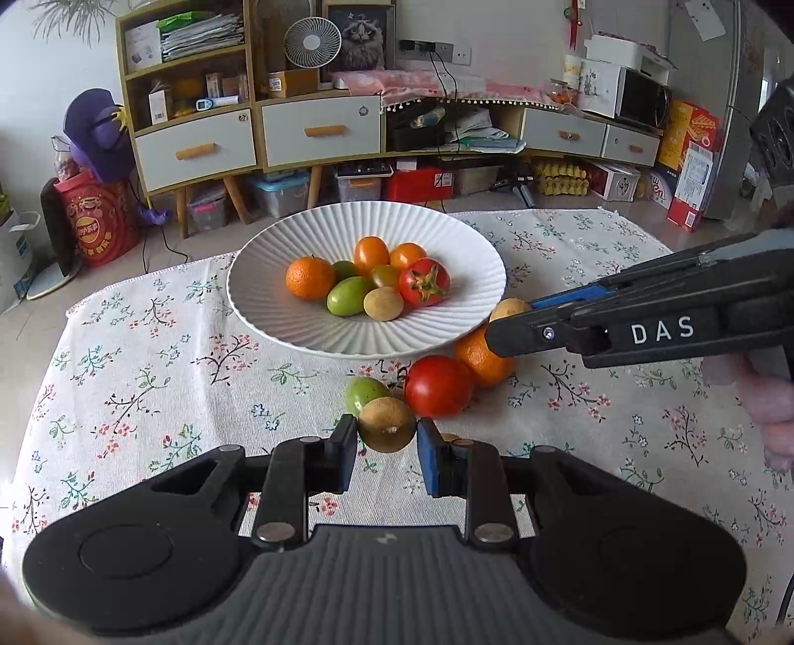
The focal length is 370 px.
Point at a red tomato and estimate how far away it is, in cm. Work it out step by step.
Position in the image: (439, 386)
Edge pixels: (404, 387), (473, 387)
Size in the image = 473 - 404 = 69 px
Actual size ~ 4.0 cm
Distance from the camera = focal length * actual size / size in the image = 370 * 4.0 / 69 = 21.4 cm
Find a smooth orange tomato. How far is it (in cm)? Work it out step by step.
Position in the image: (398, 256)
Edge pixels: (389, 263), (420, 246)
Size in the image = sqrt((420 - 389)**2 + (263 - 246)**2) = 35 px
Actual size ~ 2.8 cm
Distance from the camera = focal length * actual size / size in the image = 370 * 2.8 / 35 = 29.6 cm
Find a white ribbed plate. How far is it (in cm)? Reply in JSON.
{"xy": [326, 231], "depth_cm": 32.9}
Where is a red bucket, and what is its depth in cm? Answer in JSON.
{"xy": [98, 209], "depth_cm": 86.5}
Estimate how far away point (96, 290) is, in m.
0.879
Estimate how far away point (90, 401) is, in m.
0.216
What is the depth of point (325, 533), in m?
0.061
